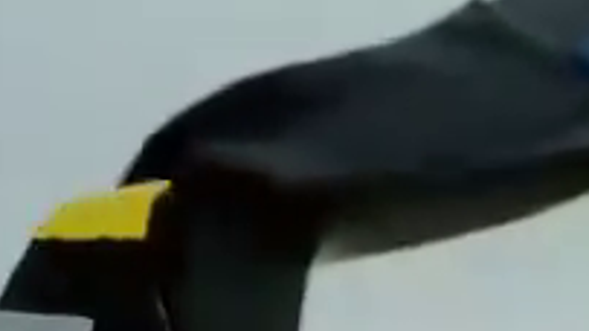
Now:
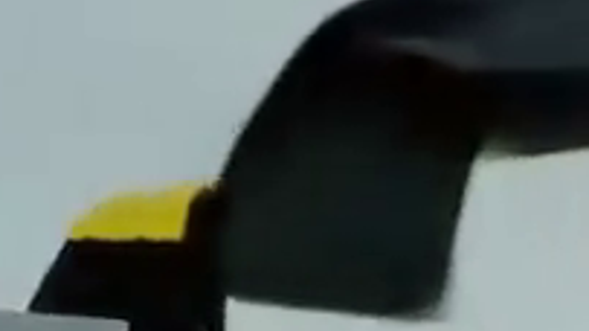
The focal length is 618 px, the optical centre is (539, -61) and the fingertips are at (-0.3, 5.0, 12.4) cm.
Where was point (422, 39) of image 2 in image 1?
[253, 144]
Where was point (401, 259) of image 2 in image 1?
out of view
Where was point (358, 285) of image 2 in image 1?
out of view
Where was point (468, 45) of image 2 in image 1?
[295, 149]
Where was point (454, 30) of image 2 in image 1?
[283, 131]
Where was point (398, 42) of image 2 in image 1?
[230, 149]
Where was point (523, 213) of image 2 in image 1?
[367, 314]
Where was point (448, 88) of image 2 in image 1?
[274, 203]
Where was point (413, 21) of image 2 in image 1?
[245, 125]
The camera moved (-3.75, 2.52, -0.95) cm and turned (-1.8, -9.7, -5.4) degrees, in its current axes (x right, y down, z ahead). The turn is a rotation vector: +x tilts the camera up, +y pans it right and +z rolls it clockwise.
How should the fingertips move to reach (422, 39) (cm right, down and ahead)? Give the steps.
Same point in image 1: (253, 144)
Lens distortion: too large to triangulate
Estimated depth ≈ 25.7 cm
Right of the camera ≈ -5.0 cm
Down from the camera ≈ 4.3 cm
From the fingertips = (right, down, depth) − fingertips = (-5.0, 4.3, 25.7) − (-0.3, 5.0, 12.4) = (-4.7, -0.7, 13.3) cm
Is that point where the fingertips would close? no
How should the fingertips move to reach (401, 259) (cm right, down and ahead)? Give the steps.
Same point in image 1: out of view, so can't triangulate
Estimated depth ≈ 18.5 cm
Right of the camera ≈ -4.7 cm
Down from the camera ≈ 10.8 cm
From the fingertips = (right, down, depth) − fingertips = (-4.7, 10.8, 18.5) − (-0.3, 5.0, 12.4) = (-4.4, 5.8, 6.1) cm
Is that point where the fingertips would close? no
